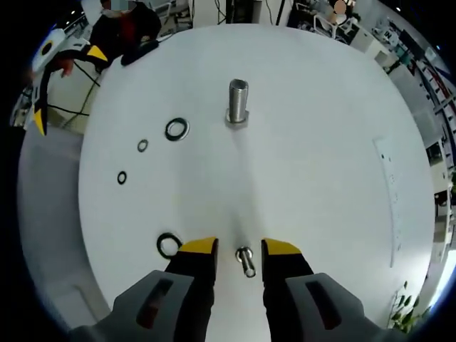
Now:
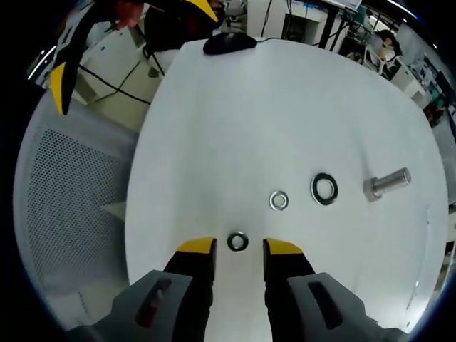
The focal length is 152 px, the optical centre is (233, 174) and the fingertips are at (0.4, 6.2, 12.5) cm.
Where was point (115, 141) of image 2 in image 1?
[73, 145]
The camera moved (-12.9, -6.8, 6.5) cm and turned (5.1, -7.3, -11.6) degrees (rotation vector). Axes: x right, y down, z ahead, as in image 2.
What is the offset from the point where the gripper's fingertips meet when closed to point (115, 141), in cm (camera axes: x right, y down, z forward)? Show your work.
Match in image 1: (73, 145)
Lens distortion: too large to triangulate
Depth by eye ≈ 15.4 cm
Right of the camera ≈ -15.7 cm
Down from the camera ≈ -4.4 cm
From the fingertips = (right, down, depth) - fingertips = (-15.7, -4.4, 15.4) - (0.4, 6.2, 12.5) = (-16.1, -10.6, 2.9) cm
Between the fingers? no
